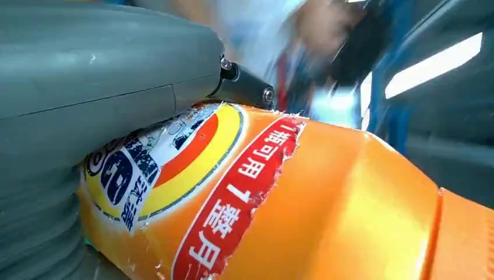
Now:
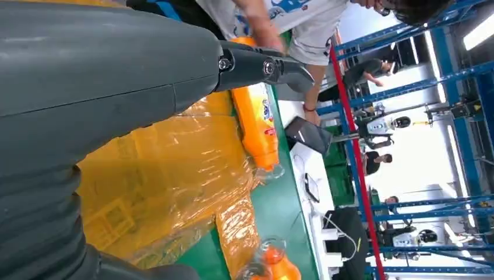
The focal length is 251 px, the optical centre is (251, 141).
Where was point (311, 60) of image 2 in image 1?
hidden
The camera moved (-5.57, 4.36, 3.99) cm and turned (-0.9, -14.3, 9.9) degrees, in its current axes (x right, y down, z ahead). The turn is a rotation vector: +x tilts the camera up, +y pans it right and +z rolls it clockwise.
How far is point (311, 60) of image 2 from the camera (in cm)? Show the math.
Same point in image 1: hidden, so can't triangulate
Depth by eye ≈ 100.7 cm
